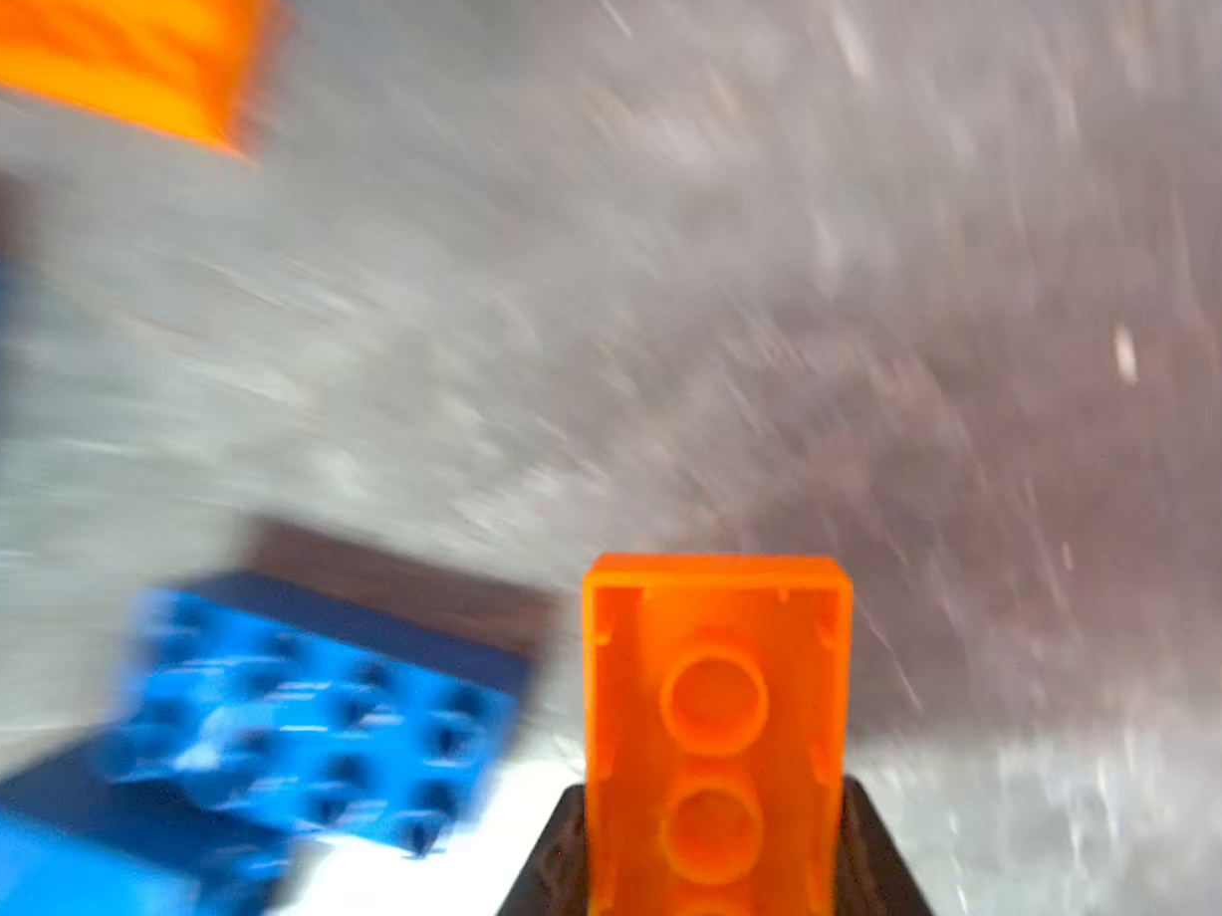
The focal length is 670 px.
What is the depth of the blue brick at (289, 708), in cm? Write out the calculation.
Real size ≈ 6.2 cm
Edge pixels: (138, 661), (490, 771)
Size in pixels = √((490 − 138)² + (771 − 661)²) = 369 px
Depth = focal length × real size / size in pixels = 670 × 6.2 / 369 = 11.3 cm
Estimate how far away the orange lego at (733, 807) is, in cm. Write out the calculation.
Real size ≈ 2.9 cm
Edge pixels: (587, 807), (840, 807)
Size in pixels = 840 − 587 = 253 px
Depth = focal length × real size / size in pixels = 670 × 2.9 / 253 = 7.7 cm
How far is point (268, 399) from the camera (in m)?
0.133
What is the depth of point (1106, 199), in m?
0.135
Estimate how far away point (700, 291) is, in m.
0.134
